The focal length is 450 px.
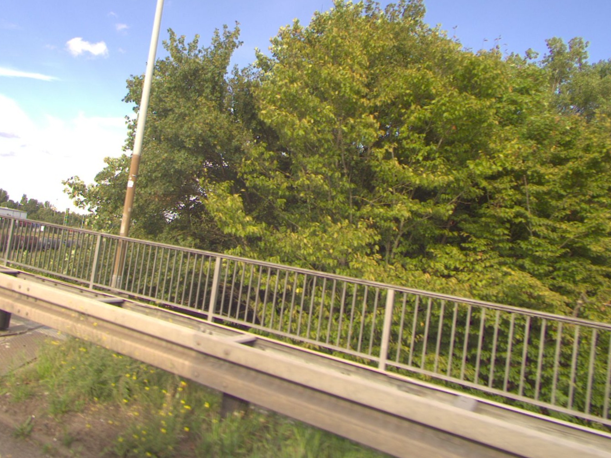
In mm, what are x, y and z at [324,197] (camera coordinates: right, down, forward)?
(375, -633, 9590)

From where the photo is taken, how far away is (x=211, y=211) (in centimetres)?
767

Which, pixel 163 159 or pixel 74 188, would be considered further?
pixel 74 188

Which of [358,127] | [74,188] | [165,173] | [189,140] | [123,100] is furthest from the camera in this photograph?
[74,188]

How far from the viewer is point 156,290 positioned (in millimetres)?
8161

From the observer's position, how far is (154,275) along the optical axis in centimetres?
701

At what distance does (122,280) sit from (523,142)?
8414mm

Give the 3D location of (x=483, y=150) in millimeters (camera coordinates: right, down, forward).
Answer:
(3779, -1629, 10075)

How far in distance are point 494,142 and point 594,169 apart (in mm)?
1910

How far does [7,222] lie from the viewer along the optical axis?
8.33m

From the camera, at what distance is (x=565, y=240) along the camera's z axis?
1142 cm

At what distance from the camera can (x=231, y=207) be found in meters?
9.01

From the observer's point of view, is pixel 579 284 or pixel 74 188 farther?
pixel 74 188

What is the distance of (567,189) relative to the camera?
31.4 feet

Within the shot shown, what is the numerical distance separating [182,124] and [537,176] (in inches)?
295

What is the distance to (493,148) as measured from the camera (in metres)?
9.11

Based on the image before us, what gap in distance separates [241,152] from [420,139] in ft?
12.5

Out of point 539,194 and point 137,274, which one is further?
point 539,194

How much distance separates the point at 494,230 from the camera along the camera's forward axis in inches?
391

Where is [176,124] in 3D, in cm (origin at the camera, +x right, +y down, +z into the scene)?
(-277, -216, 930)

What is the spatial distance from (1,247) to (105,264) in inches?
93.6

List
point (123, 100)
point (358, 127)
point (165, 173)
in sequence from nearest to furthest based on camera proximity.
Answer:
point (358, 127) → point (165, 173) → point (123, 100)

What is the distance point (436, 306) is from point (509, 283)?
7.14ft
